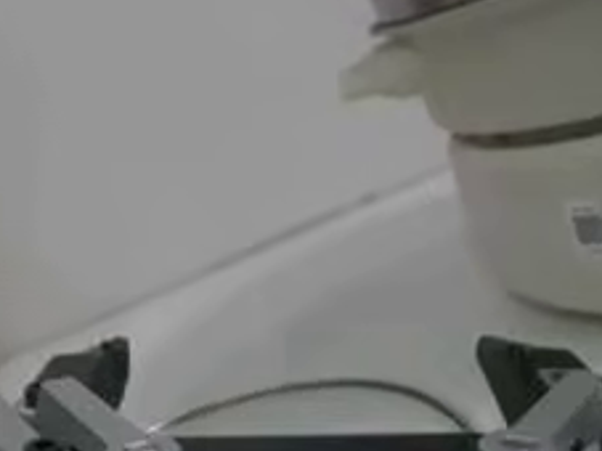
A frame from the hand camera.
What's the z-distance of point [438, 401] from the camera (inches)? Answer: Point [438, 401] sits about 16 in away.
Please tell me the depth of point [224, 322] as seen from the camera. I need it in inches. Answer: Around 25 in.
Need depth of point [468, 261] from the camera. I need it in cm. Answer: 54 cm, roughly.
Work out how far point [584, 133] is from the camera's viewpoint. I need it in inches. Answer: Looks like 14 in.
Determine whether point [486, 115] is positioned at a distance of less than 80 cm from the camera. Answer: yep
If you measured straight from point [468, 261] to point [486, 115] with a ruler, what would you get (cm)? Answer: Just about 18 cm.
